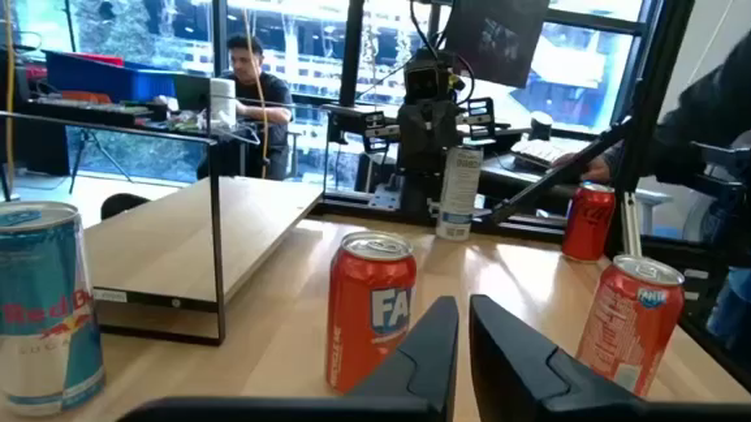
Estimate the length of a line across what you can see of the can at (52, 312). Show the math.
Actual size ~ 13.9 cm
Endpoints: (52, 203), (52, 413)
Apparent size = 413 - 203 = 210 px
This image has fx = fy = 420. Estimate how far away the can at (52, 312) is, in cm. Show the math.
Depth = focal length * actual size / apparent size = 420 * 13.9 / 210 = 27.8 cm
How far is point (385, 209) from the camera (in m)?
0.76
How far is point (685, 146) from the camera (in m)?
0.78
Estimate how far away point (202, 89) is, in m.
2.16
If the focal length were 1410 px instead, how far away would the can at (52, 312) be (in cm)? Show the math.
Depth = focal length * actual size / apparent size = 1410 * 13.9 / 210 = 93.3 cm
